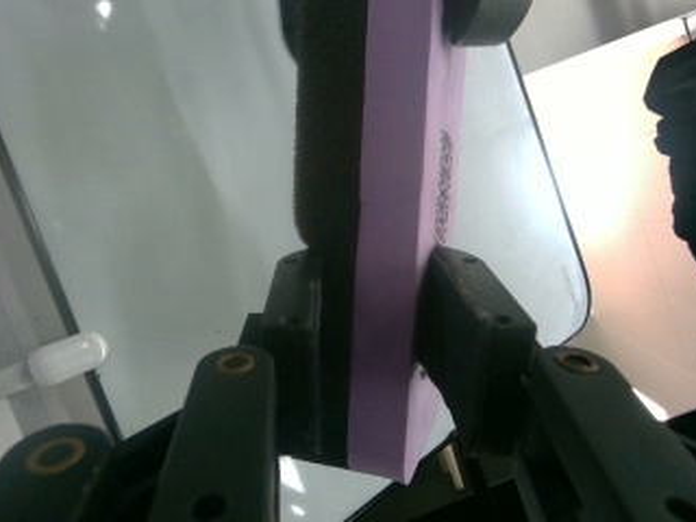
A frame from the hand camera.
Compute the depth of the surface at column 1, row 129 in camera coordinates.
About 6.0 in.
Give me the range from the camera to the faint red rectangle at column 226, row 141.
I can't see the faint red rectangle here.
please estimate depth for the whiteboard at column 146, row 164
Approximately 6.9 in.
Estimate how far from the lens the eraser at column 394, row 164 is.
The camera is 3.4 in from the eraser at column 394, row 164.
